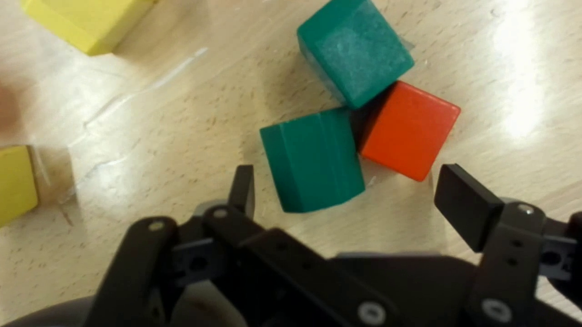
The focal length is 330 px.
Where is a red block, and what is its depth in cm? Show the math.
Pixel: (411, 129)
Endpoints: (387, 167), (426, 92)
Apparent size = sqrt((426 - 387)^2 + (167 - 92)^2) = 85 px
Actual size ≈ 3.6 cm
Depth = focal length * actual size / apparent size = 330 * 3.6 / 85 = 14.0 cm
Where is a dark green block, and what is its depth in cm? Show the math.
Pixel: (313, 161)
Endpoints: (303, 116), (327, 207)
Apparent size = sqrt((327 - 303)^2 + (207 - 116)^2) = 94 px
Actual size ≈ 4.2 cm
Depth = focal length * actual size / apparent size = 330 * 4.2 / 94 = 14.7 cm
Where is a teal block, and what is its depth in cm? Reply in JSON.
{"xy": [357, 50], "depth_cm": 13.3}
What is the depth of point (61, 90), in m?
0.188
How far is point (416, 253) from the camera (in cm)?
9.9
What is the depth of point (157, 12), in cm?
17.9
